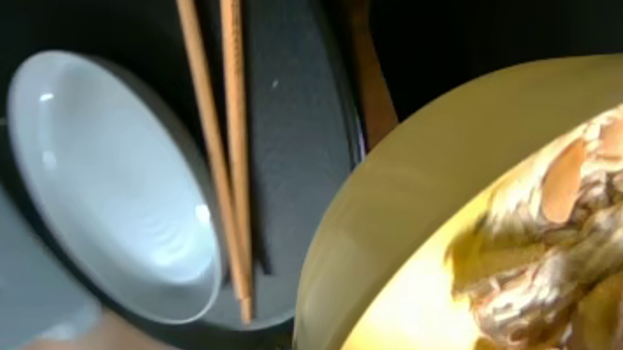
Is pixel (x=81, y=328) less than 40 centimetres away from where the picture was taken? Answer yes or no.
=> no
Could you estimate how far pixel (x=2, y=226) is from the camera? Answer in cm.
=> 45.3 centimetres
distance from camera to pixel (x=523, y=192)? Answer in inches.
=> 4.0 inches
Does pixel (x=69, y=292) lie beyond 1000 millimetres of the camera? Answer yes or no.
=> no
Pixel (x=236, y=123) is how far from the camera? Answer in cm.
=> 27.4 centimetres
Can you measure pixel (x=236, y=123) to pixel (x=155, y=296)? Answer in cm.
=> 17.2 centimetres
